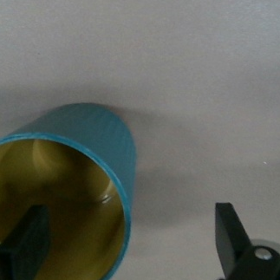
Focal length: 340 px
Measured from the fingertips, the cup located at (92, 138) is 4.4cm away.
